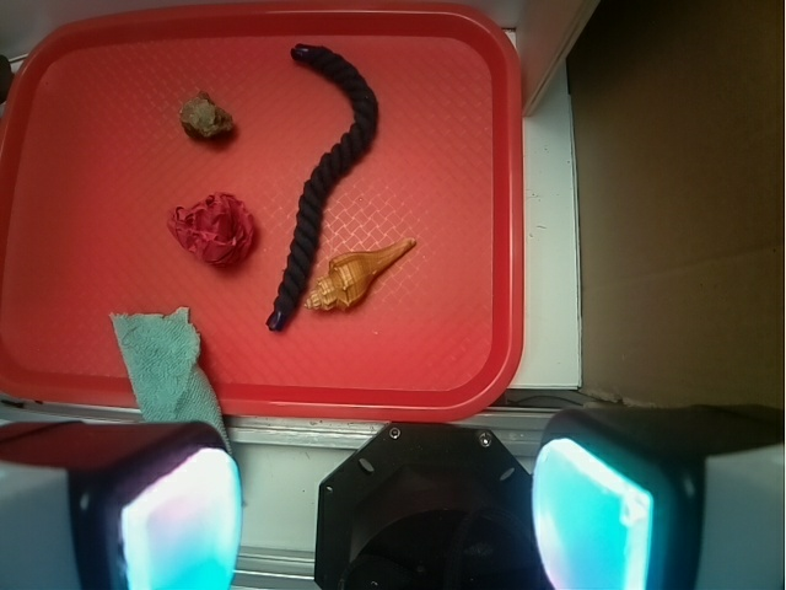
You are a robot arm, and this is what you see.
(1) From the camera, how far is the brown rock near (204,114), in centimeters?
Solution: 27.4 cm, roughly.
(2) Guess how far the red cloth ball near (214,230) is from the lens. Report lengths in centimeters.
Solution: Roughly 26.1 cm from the viewpoint.
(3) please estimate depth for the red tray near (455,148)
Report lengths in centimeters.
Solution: It's roughly 29.8 cm from the lens.
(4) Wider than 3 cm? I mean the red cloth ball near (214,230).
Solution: Yes
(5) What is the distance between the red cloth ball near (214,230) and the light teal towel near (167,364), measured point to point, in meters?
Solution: Around 0.099 m.
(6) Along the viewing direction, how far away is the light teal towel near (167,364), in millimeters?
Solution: The camera is 276 mm from the light teal towel near (167,364).
